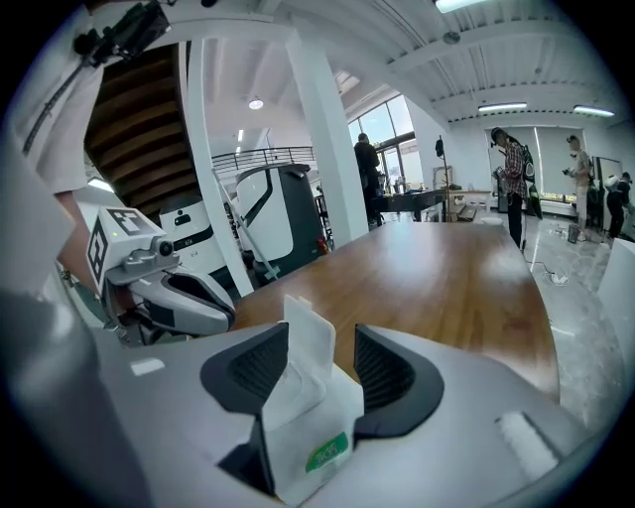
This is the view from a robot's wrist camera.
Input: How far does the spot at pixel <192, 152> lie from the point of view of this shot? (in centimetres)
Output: 64.9
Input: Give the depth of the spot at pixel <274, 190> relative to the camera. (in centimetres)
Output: 120.3
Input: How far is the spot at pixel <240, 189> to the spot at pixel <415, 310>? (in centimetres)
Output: 142.4
